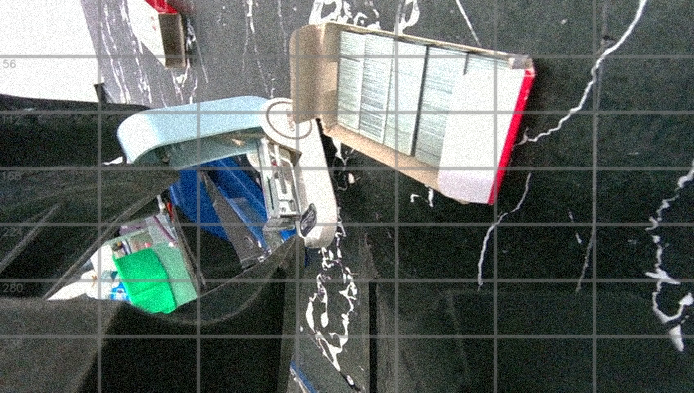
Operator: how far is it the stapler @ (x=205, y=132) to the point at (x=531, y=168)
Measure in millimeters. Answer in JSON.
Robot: {"answer_mm": 112}
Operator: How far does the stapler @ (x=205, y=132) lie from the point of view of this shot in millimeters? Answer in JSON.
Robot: {"answer_mm": 134}
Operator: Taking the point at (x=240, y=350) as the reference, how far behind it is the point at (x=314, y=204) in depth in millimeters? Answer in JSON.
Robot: {"answer_mm": 80}
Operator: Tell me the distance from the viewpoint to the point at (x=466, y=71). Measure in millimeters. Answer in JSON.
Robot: {"answer_mm": 94}
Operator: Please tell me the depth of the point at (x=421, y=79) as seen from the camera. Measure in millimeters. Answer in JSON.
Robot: {"answer_mm": 106}
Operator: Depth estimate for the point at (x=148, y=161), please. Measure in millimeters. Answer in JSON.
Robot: {"answer_mm": 131}
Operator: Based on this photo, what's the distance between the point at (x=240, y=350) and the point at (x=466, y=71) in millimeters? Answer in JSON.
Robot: {"answer_mm": 86}
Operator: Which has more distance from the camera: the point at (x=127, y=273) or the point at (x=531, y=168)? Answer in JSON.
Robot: {"answer": "point at (x=127, y=273)"}
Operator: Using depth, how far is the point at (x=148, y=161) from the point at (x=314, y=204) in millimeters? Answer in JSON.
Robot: {"answer_mm": 64}
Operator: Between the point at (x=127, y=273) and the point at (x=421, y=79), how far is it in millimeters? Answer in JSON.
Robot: {"answer_mm": 811}
